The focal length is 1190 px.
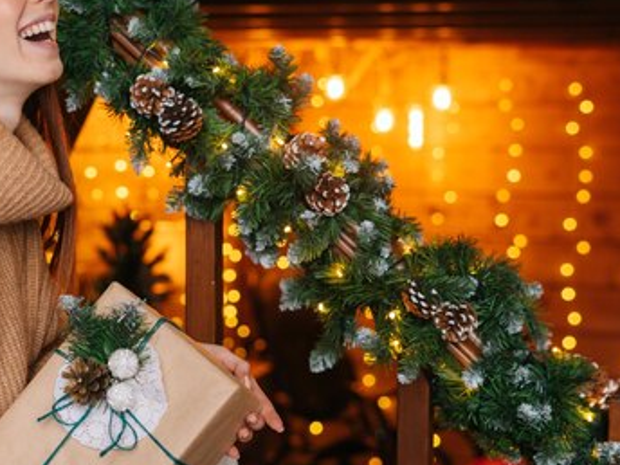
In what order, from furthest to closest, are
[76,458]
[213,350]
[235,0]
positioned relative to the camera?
[235,0], [213,350], [76,458]

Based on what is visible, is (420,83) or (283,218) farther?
(420,83)

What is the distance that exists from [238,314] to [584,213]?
1461 mm

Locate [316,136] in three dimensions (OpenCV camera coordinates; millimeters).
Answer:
(8, -135, 1661)

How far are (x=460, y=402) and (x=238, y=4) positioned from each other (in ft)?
6.86

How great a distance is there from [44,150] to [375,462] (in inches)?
132

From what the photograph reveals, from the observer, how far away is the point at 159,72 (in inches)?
66.5

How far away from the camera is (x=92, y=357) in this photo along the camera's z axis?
4.11 ft

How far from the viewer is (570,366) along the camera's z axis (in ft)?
5.35

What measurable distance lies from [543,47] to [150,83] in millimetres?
3320

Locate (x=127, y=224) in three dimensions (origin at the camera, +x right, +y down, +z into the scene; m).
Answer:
(-0.67, -0.03, 4.29)

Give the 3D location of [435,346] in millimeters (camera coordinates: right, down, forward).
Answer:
(170, 156, 1631)

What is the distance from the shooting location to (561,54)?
476 centimetres

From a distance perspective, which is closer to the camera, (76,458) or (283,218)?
(76,458)

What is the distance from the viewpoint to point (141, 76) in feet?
5.55

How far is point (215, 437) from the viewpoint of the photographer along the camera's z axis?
4.15 ft

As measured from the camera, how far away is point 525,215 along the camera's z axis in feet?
16.0

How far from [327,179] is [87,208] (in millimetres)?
3821

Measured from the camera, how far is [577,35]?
13.1 feet

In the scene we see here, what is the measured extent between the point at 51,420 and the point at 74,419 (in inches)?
1.2

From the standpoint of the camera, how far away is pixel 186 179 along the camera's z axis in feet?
5.71

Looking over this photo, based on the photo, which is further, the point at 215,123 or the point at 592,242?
the point at 592,242

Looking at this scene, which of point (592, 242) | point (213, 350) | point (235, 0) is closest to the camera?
point (213, 350)
